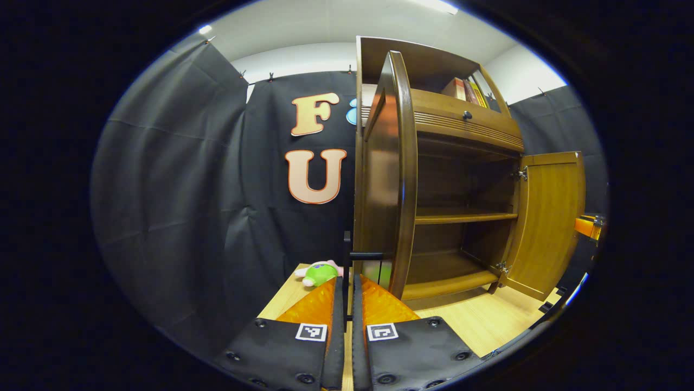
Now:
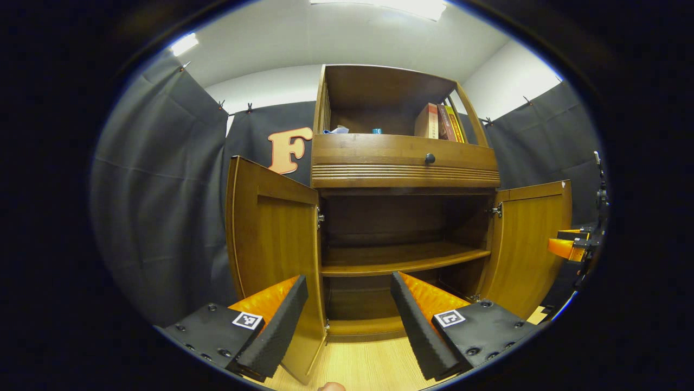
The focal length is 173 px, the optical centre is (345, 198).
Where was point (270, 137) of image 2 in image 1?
[294, 101]
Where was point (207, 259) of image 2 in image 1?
[222, 225]
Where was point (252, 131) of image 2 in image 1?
[274, 97]
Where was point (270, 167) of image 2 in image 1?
[295, 128]
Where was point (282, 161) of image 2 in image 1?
[308, 122]
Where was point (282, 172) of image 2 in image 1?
[308, 133]
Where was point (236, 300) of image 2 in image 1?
[250, 270]
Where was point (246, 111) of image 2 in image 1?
[268, 79]
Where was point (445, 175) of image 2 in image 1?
[481, 132]
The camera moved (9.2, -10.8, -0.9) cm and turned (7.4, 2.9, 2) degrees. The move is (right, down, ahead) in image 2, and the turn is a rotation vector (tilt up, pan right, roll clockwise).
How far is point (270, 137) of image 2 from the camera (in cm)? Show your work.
Same point in image 1: (294, 101)
Lens distortion: too large to triangulate
Depth ≈ 97.6 cm
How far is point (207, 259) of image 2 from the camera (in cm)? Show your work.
Same point in image 1: (222, 225)
Lens distortion: too large to triangulate
Depth ≈ 61.9 cm
